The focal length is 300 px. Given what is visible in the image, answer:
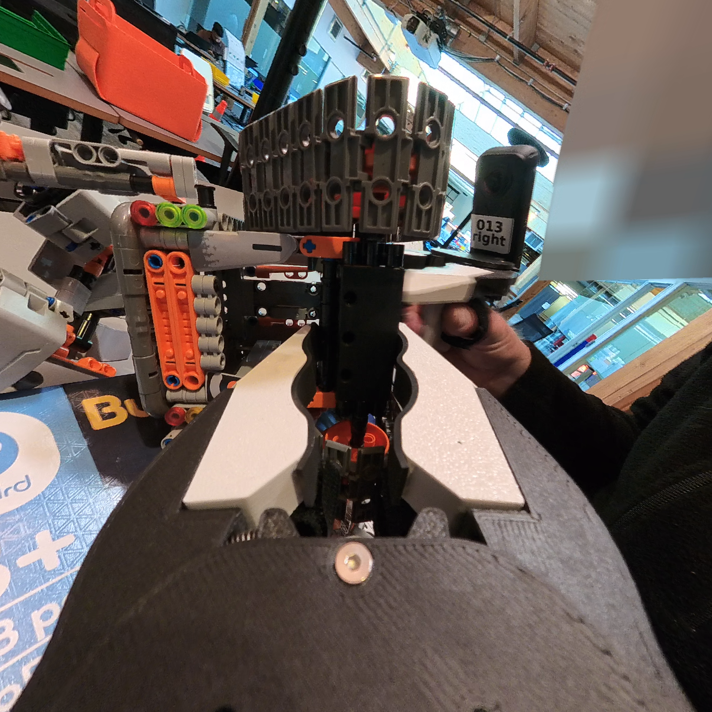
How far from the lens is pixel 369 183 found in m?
0.089

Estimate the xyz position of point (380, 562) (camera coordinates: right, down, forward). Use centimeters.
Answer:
(0.4, 3.4, 4.9)

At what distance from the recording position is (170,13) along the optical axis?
15.709 ft

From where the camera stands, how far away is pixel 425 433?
0.253 ft

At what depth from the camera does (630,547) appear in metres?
0.195

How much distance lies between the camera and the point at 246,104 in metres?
4.021

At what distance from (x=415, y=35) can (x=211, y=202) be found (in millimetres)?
5959

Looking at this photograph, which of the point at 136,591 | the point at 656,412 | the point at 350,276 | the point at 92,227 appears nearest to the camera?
the point at 136,591

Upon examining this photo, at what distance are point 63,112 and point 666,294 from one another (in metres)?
6.224

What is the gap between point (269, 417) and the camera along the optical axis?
0.082 meters

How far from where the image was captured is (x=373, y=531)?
132 mm

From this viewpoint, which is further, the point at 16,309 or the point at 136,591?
the point at 16,309

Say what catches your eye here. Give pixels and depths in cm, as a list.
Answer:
- orange bin (142, 73): 127.0 cm
- black core (362, 327): 11.3 cm

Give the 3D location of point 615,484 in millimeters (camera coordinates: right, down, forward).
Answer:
(229, 114, 264)

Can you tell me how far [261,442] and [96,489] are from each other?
0.337 feet

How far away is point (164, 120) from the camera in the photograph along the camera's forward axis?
56.12 inches

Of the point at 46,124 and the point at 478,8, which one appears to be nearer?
the point at 46,124

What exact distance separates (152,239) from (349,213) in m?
0.077
